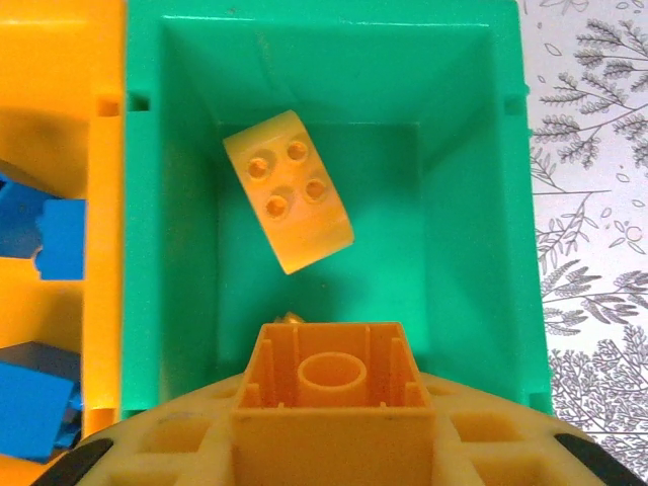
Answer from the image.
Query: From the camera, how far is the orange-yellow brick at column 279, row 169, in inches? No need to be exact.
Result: That's 6 inches.
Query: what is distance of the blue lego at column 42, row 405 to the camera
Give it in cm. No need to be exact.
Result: Maybe 15 centimeters.
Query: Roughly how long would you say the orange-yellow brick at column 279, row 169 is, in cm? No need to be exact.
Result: I'd say 6 centimeters.
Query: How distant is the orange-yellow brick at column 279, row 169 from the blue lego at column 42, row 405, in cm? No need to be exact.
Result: It comes to 13 centimeters.
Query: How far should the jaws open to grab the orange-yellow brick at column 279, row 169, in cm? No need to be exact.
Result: Roughly 3 centimeters.
